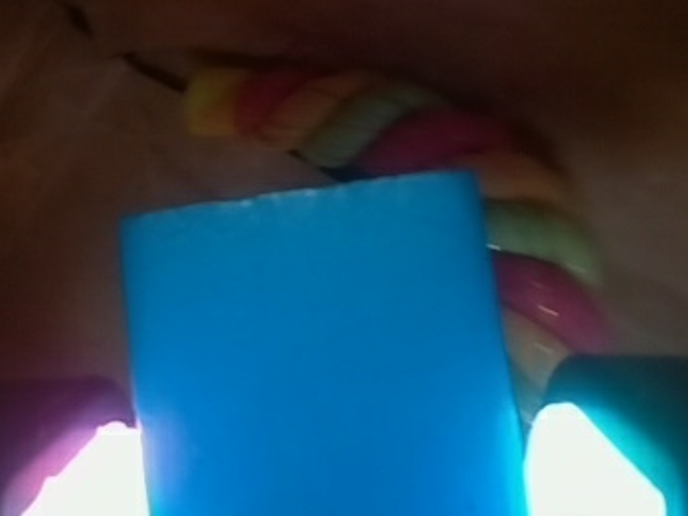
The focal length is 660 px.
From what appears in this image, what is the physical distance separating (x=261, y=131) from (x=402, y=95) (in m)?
0.028

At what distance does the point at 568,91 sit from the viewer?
107 millimetres

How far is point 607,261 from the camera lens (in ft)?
0.421

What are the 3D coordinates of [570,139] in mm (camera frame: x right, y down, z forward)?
(40, -21, 116)

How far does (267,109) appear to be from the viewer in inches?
4.81

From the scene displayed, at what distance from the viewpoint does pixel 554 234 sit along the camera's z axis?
4.77 inches

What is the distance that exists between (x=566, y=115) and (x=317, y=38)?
0.046 m

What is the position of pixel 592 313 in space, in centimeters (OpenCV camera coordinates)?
(4.7, 1.0, 12.5)

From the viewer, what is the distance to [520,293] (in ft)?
0.383

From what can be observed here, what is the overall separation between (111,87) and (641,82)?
10.2 centimetres

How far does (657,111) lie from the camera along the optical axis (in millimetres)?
105

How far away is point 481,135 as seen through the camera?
4.67 inches

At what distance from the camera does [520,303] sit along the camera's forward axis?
0.117 m

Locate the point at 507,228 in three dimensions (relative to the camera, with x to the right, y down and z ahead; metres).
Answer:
(0.029, -0.005, 0.117)

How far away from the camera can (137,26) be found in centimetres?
12.2
